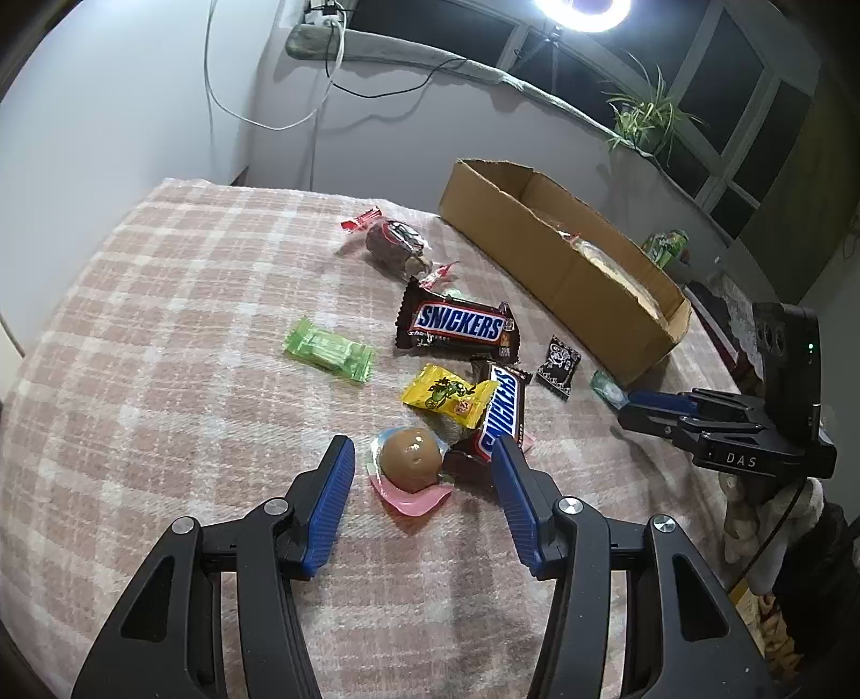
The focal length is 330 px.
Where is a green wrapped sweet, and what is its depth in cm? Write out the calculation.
Location: (329, 350)
Endpoints: (288, 333), (370, 369)
Size in pixels = √((370 − 288)² + (369 − 333)²) = 90 px
Actual size ≈ 4.8 cm
Distance = focal length × actual size / size in pixels = 330 × 4.8 / 90 = 17.6 cm
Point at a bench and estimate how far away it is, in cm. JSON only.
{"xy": [160, 334], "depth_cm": 14.0}
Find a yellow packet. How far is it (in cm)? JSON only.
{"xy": [449, 395], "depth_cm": 15.8}
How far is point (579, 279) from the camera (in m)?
0.231
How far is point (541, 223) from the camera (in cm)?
23.3
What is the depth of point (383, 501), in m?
0.130
